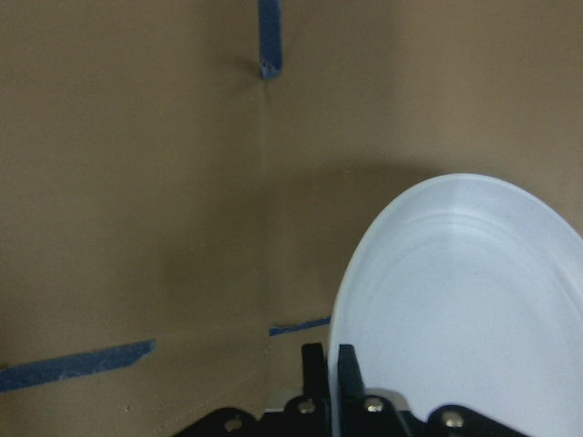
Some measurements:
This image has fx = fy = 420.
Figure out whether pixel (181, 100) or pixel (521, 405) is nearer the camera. Pixel (181, 100)
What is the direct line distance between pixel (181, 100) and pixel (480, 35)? About 0.158 metres
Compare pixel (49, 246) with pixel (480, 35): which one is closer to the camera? Pixel (49, 246)
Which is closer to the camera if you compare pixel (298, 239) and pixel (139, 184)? Pixel (139, 184)
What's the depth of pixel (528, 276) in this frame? About 0.222 metres
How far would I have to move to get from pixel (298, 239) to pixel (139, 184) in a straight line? About 0.074 metres
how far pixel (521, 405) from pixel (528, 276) About 0.069 metres
